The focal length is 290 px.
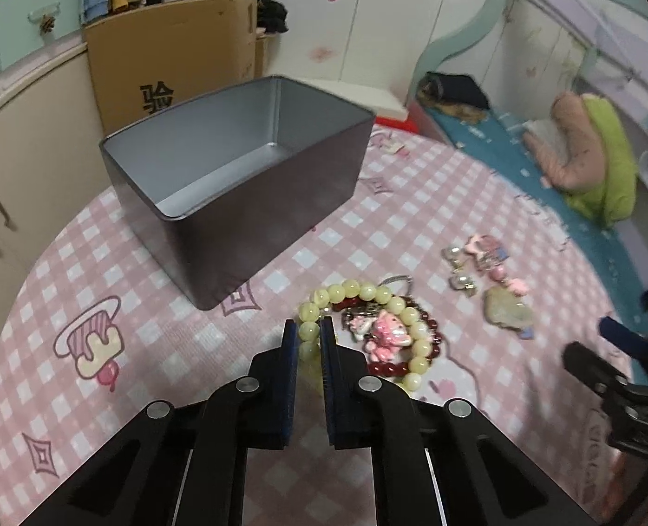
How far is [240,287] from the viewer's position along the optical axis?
0.504ft

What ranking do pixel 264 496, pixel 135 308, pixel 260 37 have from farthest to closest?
pixel 260 37 > pixel 135 308 > pixel 264 496

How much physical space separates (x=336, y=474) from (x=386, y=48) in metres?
1.55

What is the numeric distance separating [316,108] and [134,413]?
221 mm

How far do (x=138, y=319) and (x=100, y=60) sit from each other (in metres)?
0.82

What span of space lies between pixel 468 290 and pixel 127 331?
8.32 inches

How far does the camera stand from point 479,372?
0.14 m

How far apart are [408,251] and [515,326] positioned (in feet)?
0.31

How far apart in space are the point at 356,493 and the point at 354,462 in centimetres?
1.7

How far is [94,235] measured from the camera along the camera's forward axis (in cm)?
15.3

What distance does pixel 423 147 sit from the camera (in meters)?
0.28

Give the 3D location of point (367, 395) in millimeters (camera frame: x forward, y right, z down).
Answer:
(70, 12, 35)

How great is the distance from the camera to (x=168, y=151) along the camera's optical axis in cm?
15.7

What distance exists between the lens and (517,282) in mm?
184

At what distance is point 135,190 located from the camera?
3.73 inches

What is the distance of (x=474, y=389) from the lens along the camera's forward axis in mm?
138

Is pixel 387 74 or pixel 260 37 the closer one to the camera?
pixel 260 37

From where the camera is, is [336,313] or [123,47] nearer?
[336,313]

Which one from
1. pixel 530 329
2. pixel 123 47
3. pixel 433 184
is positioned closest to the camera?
pixel 530 329

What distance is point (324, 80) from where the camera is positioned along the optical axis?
122.0 cm

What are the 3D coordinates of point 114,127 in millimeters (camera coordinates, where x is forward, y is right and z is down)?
(627, -631, -415)

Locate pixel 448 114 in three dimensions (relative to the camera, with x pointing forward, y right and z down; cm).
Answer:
(112.2, 59.0, -68.7)

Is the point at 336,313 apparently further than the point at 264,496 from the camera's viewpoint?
Yes
